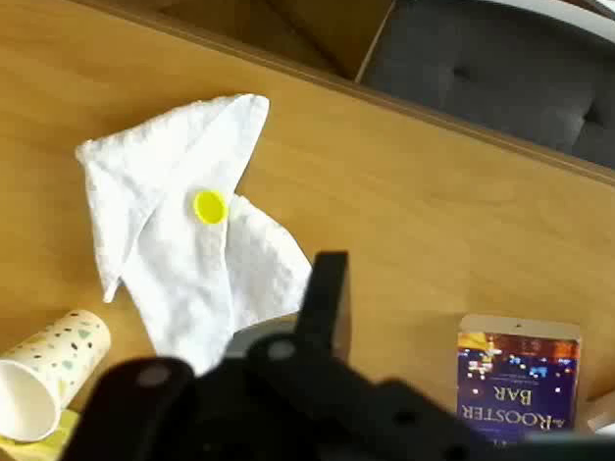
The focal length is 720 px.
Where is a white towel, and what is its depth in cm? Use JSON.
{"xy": [213, 276], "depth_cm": 66.1}
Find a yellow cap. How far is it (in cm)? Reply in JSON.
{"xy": [208, 202], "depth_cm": 62.9}
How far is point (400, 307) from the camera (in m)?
0.660
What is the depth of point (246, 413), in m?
0.111
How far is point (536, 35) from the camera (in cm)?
80.6
